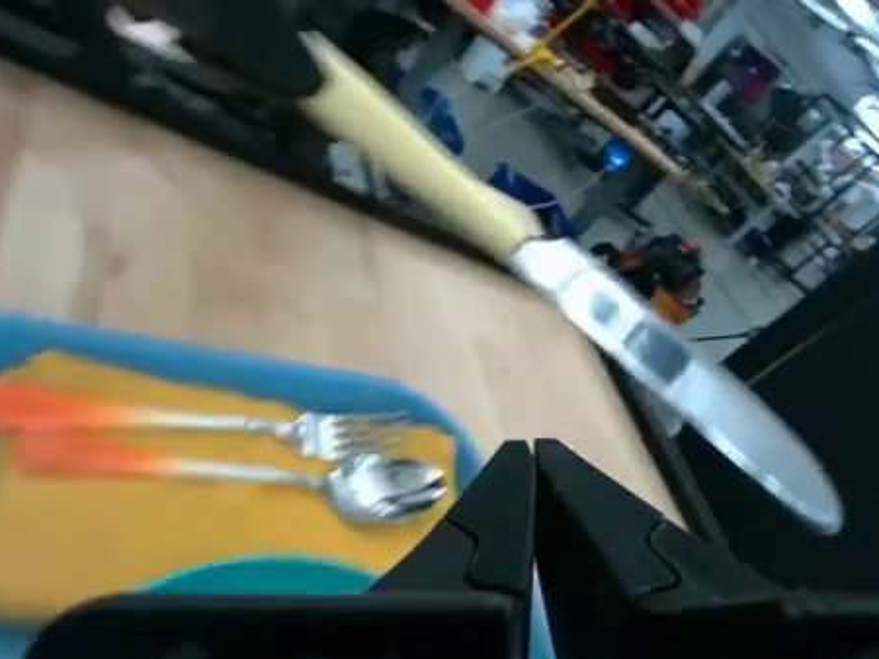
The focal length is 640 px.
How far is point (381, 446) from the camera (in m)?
0.359
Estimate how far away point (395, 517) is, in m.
0.327
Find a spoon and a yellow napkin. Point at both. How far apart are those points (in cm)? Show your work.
Spoon: at (377, 489), depth ≈ 32.7 cm
Yellow napkin: at (75, 538), depth ≈ 23.3 cm
Offset across the image ≈ 10.0 cm
Depth offset = 32.7 - 23.3 = 9.4 cm
Total distance = sqrt(offset across the image^2 + depth offset^2) = sqrt(10.0^2 + 9.4^2) = 13.7 cm
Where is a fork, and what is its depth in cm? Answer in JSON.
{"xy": [14, 407], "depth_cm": 24.9}
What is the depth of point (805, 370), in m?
2.429
